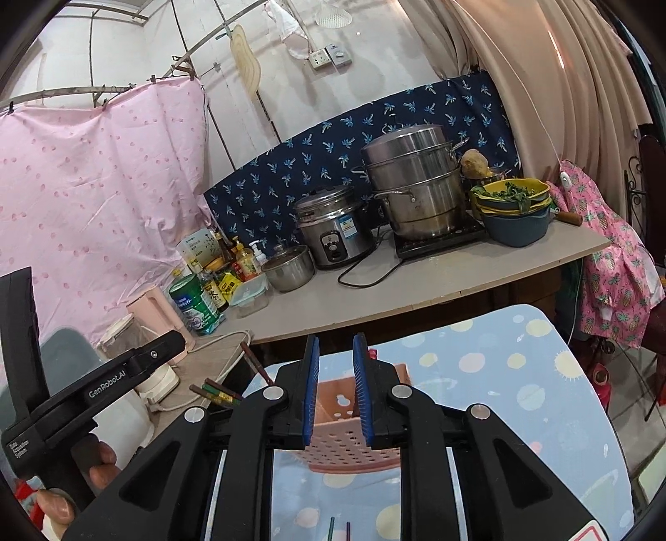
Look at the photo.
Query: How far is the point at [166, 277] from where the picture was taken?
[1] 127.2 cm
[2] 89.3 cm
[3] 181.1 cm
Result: 2
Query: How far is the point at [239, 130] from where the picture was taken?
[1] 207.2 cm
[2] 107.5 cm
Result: 2
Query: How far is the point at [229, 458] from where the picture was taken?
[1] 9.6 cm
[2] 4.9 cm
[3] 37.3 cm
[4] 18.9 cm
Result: 2
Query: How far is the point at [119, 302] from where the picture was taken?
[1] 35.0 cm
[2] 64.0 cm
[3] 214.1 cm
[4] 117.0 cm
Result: 2
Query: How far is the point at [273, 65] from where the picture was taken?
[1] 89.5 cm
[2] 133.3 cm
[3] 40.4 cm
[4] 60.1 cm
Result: 1
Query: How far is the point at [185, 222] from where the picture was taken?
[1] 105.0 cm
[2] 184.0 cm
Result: 1
